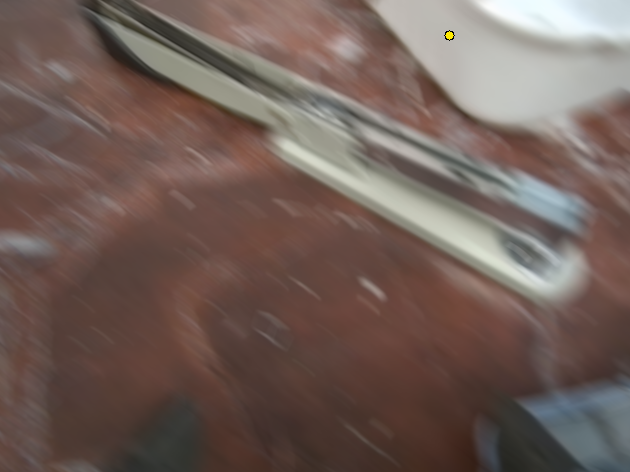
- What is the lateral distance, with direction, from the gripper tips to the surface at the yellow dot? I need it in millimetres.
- right 58 millimeters
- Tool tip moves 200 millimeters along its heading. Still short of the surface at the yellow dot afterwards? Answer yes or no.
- no
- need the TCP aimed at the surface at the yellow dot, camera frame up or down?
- up
